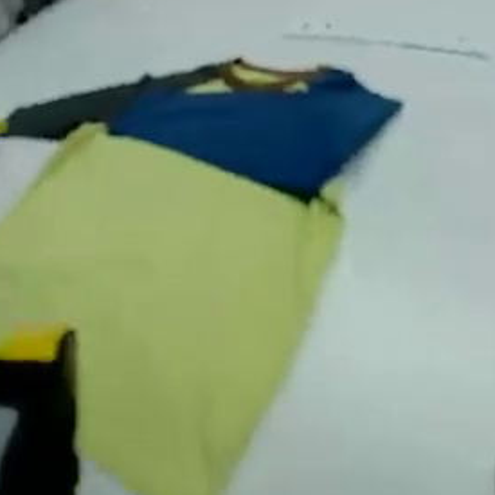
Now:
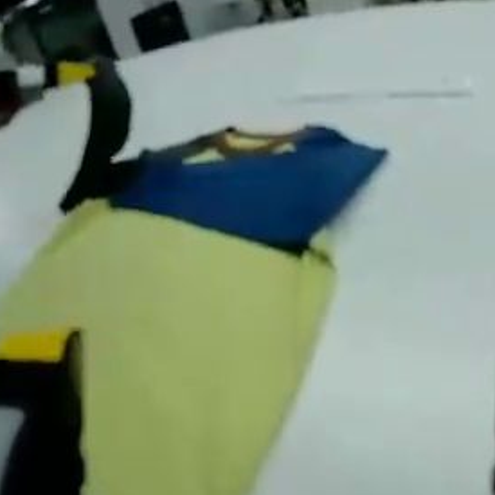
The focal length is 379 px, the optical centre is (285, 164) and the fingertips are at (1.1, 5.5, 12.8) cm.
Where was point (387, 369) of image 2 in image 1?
[390, 333]
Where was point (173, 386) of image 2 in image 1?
[169, 332]
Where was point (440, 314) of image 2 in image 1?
[444, 282]
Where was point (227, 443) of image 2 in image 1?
[224, 398]
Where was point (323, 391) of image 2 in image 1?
[325, 349]
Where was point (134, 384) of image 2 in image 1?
[126, 328]
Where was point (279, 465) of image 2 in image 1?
[278, 423]
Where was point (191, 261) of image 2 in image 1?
[192, 198]
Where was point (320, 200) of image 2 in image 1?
[331, 147]
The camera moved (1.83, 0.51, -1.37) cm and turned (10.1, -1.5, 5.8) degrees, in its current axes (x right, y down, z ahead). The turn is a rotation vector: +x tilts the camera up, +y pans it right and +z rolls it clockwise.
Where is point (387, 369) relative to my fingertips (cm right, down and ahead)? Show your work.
In image 1: (390, 333)
Lens distortion: large, but it has little effect on this depth
Without the rotation = (390, 333) rotated by (-10.1, 1.5, -5.8) degrees = (434, 409)
Parallax in x = 434 - 387 = 47 px
Pixels from centre = 434 - 285 = 149 px
Depth = (focal length · move right - pixels from centre · move ahead) / parallax = (379 · 1.83 - 149 · (-1.37)) / 47 = (693.57 - (-204.13)) / 47 = 897.7 / 47 = 19.1 cm
Right of the camera ≈ 6.0 cm
Down from the camera ≈ 11.9 cm
From the fingertips = (right, down, depth) - fingertips = (6.0, 11.9, 19.1) - (1.1, 5.5, 12.8) = (4.9, 6.4, 6.3) cm
Between the fingers? no
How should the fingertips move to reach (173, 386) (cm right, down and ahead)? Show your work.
In image 1: (169, 332)
Lens distortion: too large to triangulate
Depth ≈ 21.7 cm
Right of the camera ≈ -7.5 cm
Down from the camera ≈ 15.0 cm
From the fingertips = (right, down, depth) - fingertips = (-7.5, 15.0, 21.7) - (1.1, 5.5, 12.8) = (-8.6, 9.5, 8.9) cm
Between the fingers? no
